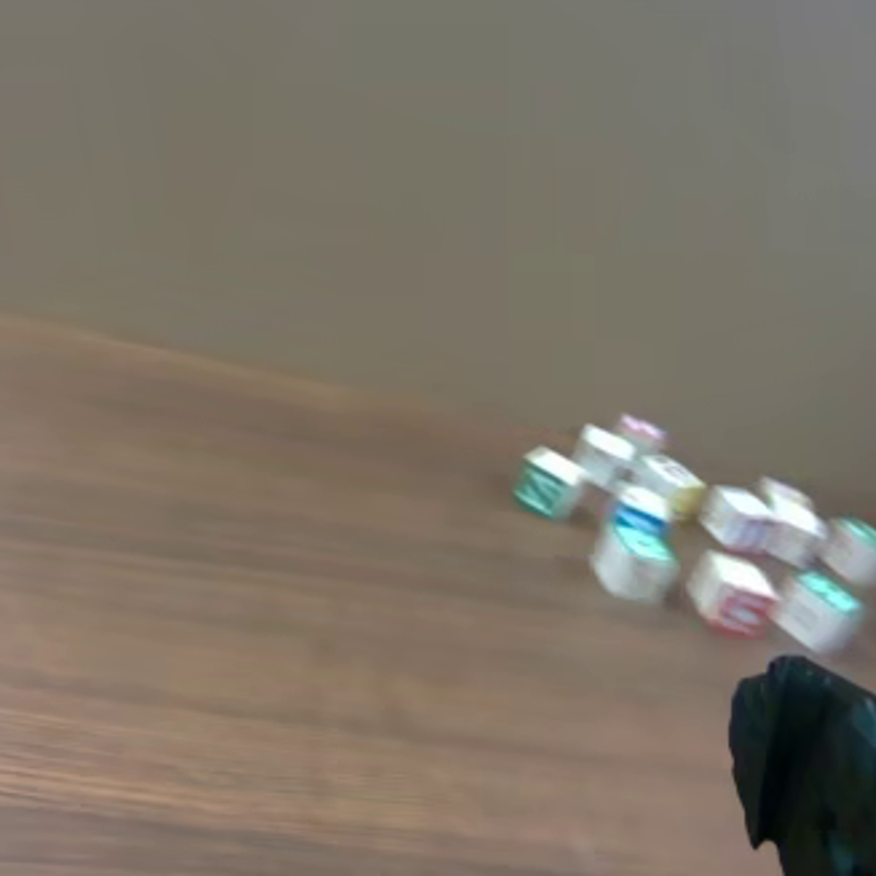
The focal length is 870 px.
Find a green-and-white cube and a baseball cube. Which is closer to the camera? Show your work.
Green-and-white cube: at (547, 486), depth ≈ 55.0 cm
Baseball cube: at (732, 596), depth ≈ 48.4 cm
Depths: 48.4 < 55.0
Closer to the camera: baseball cube
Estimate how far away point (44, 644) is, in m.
0.347
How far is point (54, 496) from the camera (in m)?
0.434
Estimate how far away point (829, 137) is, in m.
0.598
